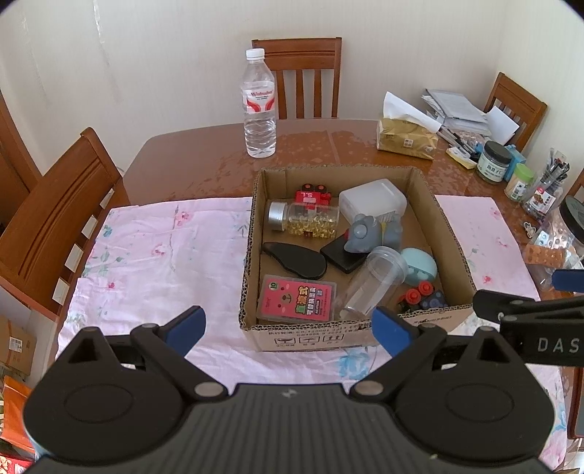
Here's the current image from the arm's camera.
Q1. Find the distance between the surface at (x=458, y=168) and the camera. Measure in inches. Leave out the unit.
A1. 19.8

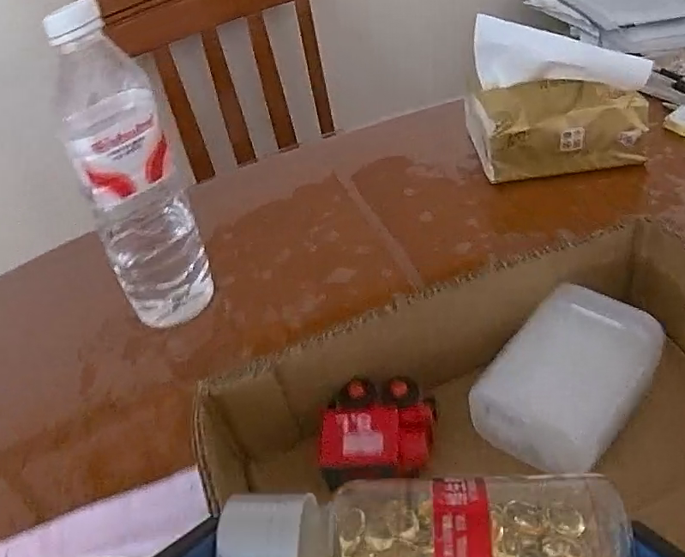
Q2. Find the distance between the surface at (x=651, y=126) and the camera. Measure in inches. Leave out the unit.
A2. 20.2

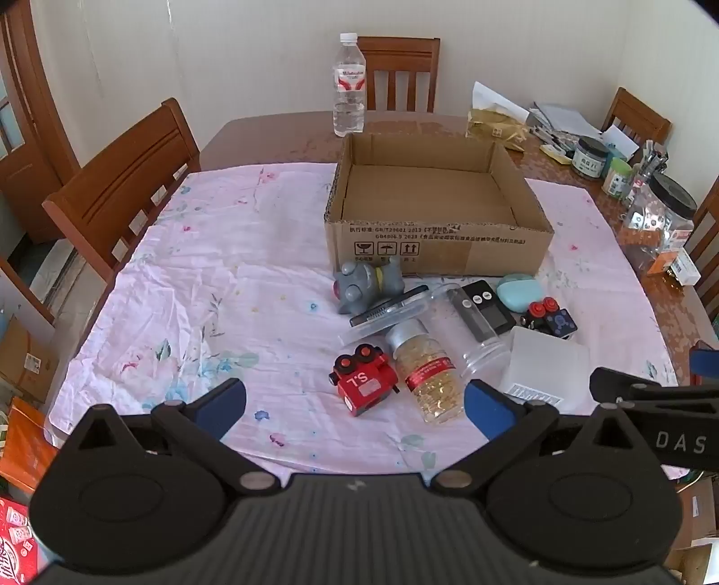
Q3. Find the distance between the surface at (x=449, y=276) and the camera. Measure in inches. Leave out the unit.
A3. 14.9

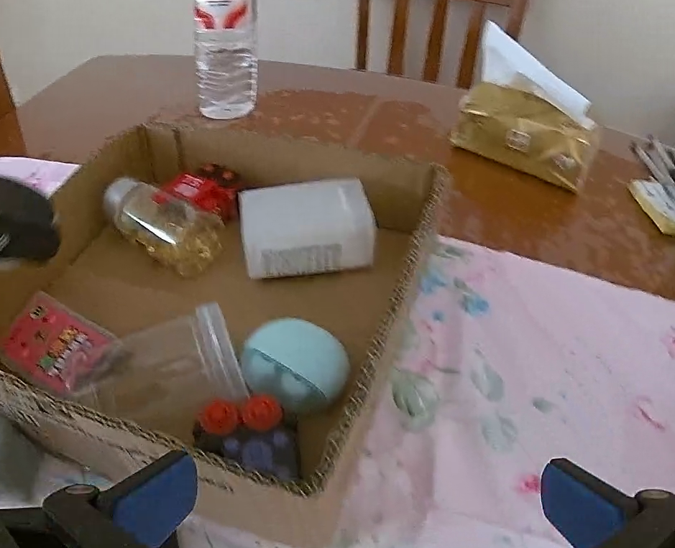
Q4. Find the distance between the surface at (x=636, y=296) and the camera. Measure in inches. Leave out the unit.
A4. 14.3

